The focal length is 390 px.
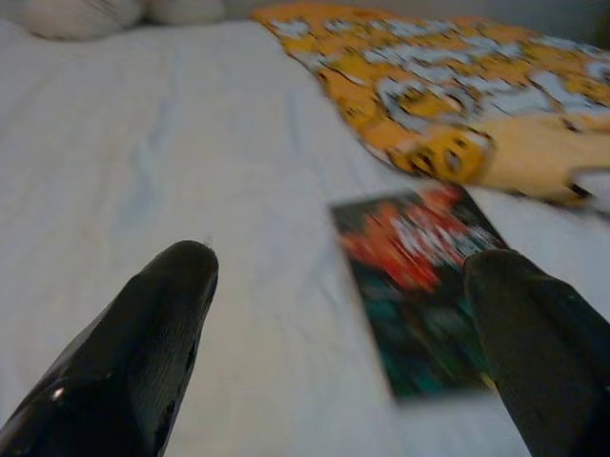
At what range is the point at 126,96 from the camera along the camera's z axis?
1.972 ft

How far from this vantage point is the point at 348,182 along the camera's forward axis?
1.378 ft

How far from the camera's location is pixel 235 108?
0.576 metres

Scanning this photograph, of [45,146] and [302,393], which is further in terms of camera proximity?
[45,146]

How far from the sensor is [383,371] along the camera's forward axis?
0.252 meters

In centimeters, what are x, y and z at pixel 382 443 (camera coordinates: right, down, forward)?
(4.3, 12.2, 22.4)

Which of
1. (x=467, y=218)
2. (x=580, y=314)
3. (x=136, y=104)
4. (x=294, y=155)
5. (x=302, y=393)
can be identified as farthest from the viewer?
(x=136, y=104)

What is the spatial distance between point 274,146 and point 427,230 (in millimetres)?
230

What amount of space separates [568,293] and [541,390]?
0.061 feet

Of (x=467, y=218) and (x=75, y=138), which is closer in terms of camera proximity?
(x=467, y=218)

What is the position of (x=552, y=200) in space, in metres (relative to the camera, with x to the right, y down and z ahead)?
(0.246, -0.032, 0.390)

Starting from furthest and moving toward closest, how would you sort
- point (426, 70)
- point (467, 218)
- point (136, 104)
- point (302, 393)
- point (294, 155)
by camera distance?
point (426, 70) → point (136, 104) → point (294, 155) → point (467, 218) → point (302, 393)

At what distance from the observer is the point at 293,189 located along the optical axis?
407mm

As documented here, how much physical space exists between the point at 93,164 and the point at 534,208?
0.477 m

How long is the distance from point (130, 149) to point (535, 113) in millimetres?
565

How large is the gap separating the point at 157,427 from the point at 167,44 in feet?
3.079

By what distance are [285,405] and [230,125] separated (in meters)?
0.397

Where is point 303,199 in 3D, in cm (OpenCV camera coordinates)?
(-0.5, -3.3, 39.5)

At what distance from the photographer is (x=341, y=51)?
2.649 feet

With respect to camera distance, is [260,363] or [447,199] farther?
[447,199]

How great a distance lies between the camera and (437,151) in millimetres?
428

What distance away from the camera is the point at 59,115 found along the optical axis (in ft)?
1.772

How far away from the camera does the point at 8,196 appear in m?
0.385
